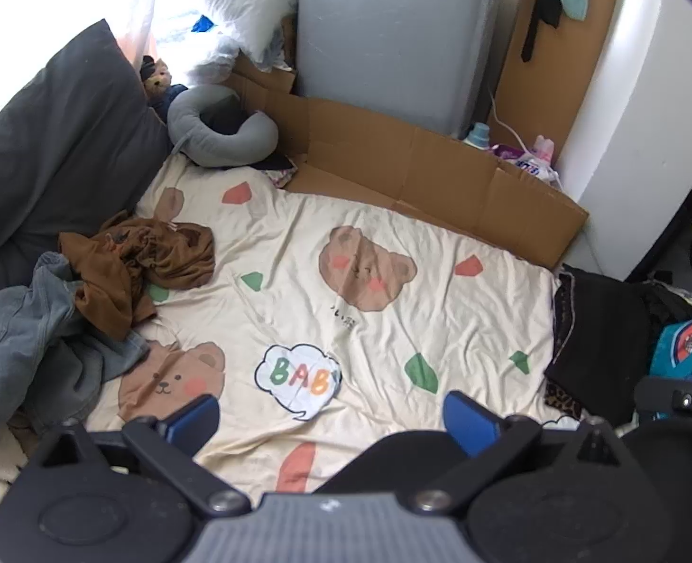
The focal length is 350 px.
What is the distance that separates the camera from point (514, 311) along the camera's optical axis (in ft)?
2.22

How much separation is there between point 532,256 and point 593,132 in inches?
13.72

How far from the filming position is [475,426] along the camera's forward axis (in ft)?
0.36

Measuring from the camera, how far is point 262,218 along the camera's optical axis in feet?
2.51

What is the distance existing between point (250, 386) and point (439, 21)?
2.636ft

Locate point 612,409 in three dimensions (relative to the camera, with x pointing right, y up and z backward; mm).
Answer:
(519, -228, -511)

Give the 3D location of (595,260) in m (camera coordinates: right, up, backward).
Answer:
(0.607, 0.067, -0.715)

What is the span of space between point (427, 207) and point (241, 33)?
63.7cm

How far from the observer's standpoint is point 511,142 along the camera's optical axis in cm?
81.7

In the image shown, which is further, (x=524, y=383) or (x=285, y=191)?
(x=285, y=191)

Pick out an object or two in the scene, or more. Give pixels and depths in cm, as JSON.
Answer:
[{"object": "small teddy", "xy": [156, 77], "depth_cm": 69.5}, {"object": "dark grey pillow", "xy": [49, 155], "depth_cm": 48.3}, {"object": "grey neck pillow", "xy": [220, 132], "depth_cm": 77.6}, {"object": "blue-grey denim garment", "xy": [25, 345], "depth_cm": 35.6}, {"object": "crumpled brown garment", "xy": [144, 265], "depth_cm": 58.6}, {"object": "folded black garment", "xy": [599, 331], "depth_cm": 54.8}]

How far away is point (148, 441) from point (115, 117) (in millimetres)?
798

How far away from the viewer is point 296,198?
825mm

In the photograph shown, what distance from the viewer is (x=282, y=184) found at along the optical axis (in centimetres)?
87.3

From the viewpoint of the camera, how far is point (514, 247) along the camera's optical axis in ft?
2.58

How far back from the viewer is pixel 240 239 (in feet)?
2.37

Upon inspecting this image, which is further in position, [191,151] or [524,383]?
[191,151]
